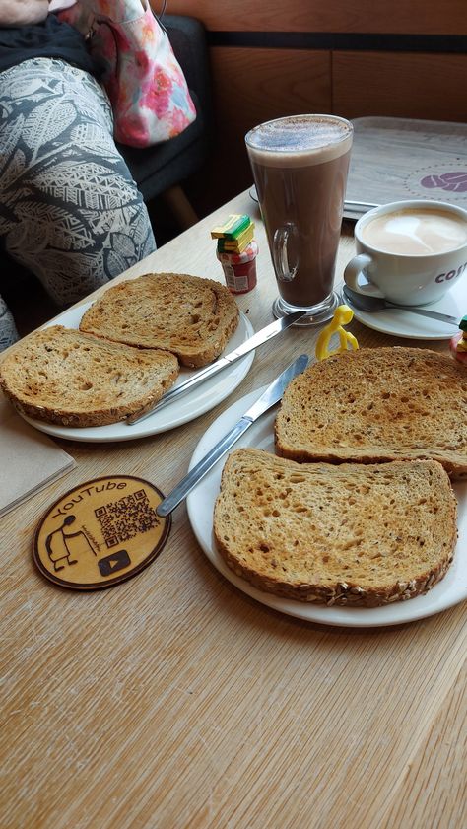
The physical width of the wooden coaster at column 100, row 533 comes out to 3.7 inches.
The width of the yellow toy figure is 1.1 inches.
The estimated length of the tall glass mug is 6.6 inches.
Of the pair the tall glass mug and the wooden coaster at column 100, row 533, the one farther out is the tall glass mug.
